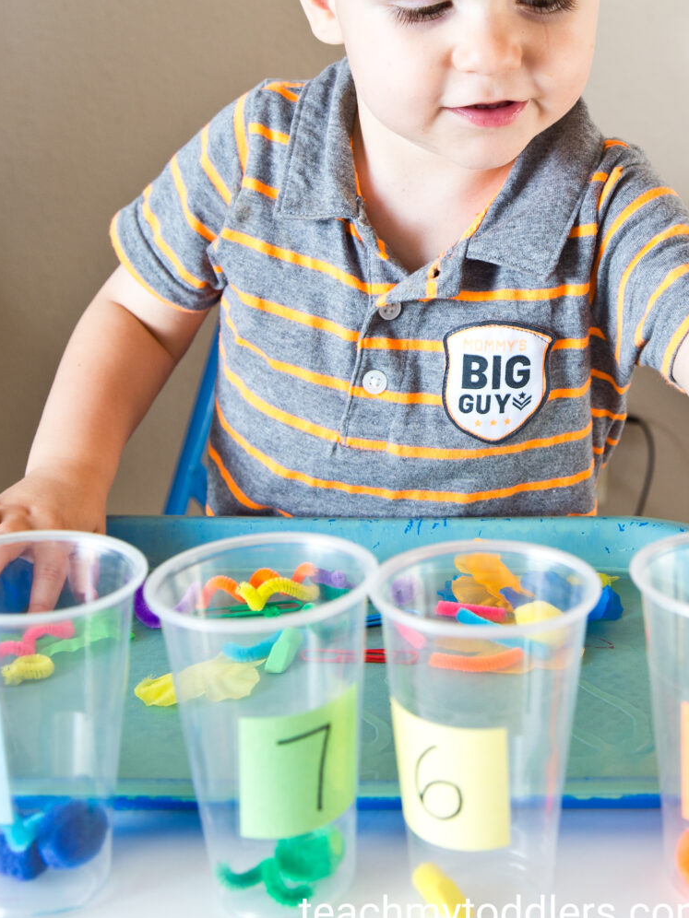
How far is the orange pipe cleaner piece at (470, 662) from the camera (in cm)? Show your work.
Edges: (429, 665), (523, 658)
True size ≈ 3.5 cm
Size in pixels = sqrt((523 - 429)^2 + (665 - 658)^2) = 94 px
Focal length ≈ 1170 px
Distance from the camera = focal length * true size / size in pixels = 1170 * 3.5 / 94 = 43.6 cm
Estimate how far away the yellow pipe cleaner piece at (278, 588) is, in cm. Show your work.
Edges: (240, 597), (318, 587)
True size ≈ 3.6 cm
Size in pixels = sqrt((318 - 240)^2 + (597 - 587)^2) = 79 px
Distance from the camera = focal length * true size / size in pixels = 1170 * 3.6 / 79 = 53.3 cm
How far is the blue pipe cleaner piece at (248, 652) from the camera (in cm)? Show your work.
Edges: (222, 649), (279, 636)
True size ≈ 2.3 cm
Size in pixels = sqrt((279 - 222)^2 + (649 - 636)^2) = 58 px
Distance from the camera = focal length * true size / size in pixels = 1170 * 2.3 / 58 = 46.4 cm
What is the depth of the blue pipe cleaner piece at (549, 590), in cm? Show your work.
Edges: (526, 572), (574, 602)
True size ≈ 2.4 cm
Size in pixels = sqrt((574 - 526)^2 + (602 - 572)^2) = 57 px
Distance from the camera = focal length * true size / size in pixels = 1170 * 2.4 / 57 = 49.3 cm
